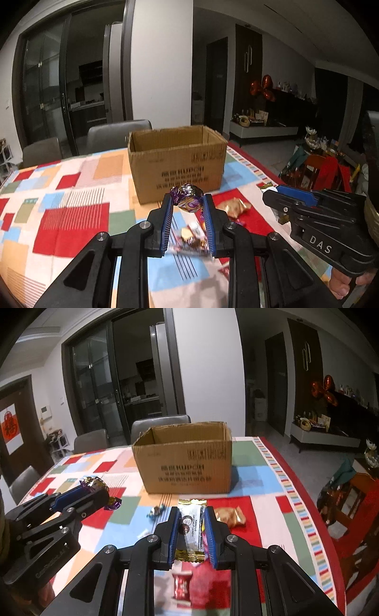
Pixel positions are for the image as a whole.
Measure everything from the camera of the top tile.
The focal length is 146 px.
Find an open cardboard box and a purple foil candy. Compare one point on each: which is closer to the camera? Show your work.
Open cardboard box: pixel (178, 163), depth: about 32.5 cm
Purple foil candy: pixel (188, 195), depth: about 12.6 cm
Compare the depths: 12.6 < 32.5
Closer: purple foil candy
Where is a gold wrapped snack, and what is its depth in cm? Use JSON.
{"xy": [234, 207], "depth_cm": 30.6}
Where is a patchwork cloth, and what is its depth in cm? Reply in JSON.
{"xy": [71, 189], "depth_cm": 37.5}
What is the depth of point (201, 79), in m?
3.188
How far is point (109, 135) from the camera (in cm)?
67.0
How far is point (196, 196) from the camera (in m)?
0.125
